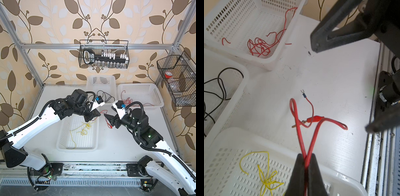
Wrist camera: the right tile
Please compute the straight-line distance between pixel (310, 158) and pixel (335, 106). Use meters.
About 0.324m.
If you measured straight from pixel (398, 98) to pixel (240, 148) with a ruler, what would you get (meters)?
About 0.487m.
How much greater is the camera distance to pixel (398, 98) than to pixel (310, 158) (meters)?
About 0.248m.
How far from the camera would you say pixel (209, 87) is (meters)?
About 0.388m.
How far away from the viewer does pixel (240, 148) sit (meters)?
About 0.302m.
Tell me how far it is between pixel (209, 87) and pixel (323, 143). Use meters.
About 0.423m.
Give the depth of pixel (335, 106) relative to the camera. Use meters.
About 0.386m.
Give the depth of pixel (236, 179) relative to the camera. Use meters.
About 0.304m.
